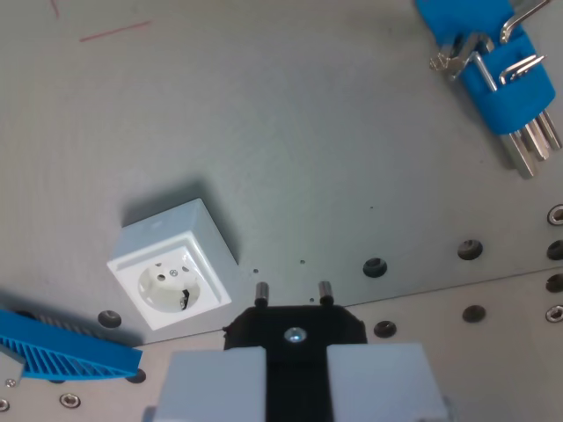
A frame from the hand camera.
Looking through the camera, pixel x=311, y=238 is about 15.1 inches away.
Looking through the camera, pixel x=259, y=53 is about 12.7 inches away.
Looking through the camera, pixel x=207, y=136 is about 13.6 inches away.
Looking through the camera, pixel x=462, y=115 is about 13.5 inches away.
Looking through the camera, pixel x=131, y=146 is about 13.8 inches away.
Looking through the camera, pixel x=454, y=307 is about 16.4 inches away.
